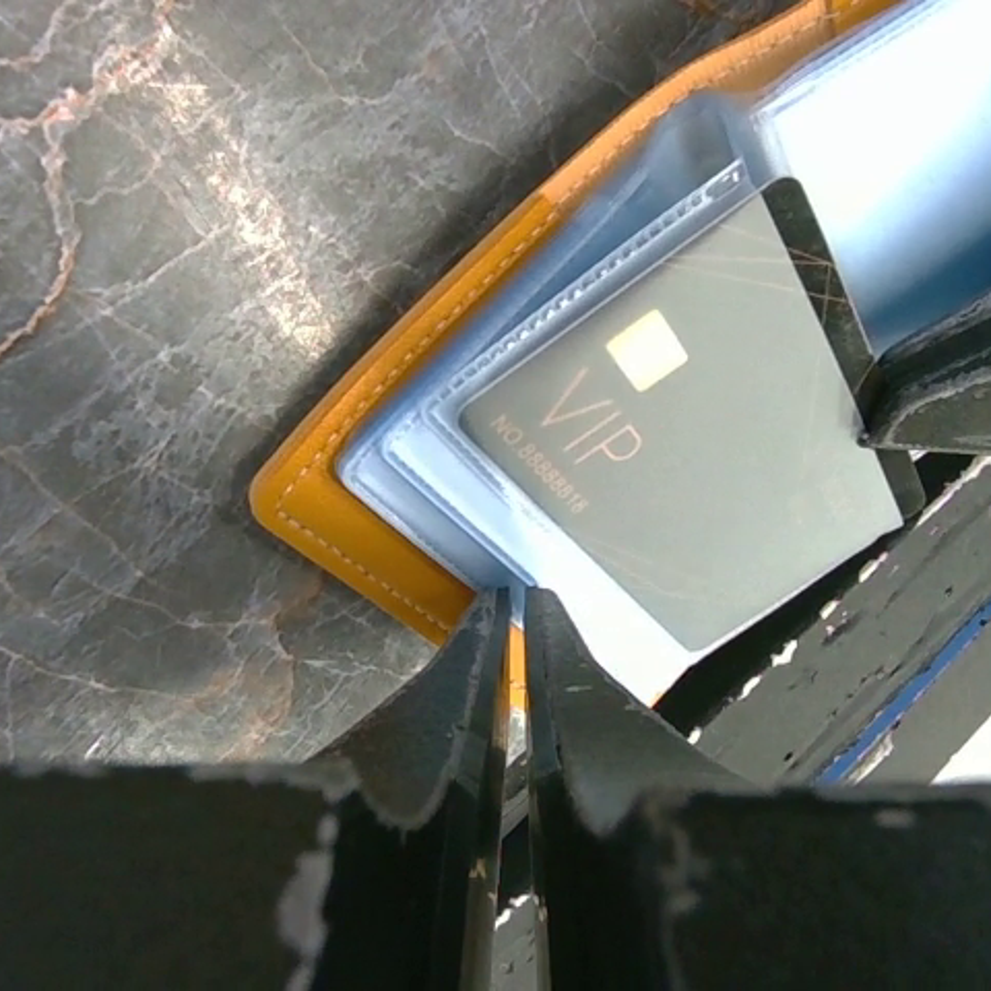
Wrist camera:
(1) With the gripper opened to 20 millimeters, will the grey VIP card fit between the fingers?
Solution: No.
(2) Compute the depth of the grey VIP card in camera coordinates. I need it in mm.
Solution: Approximately 131 millimeters.
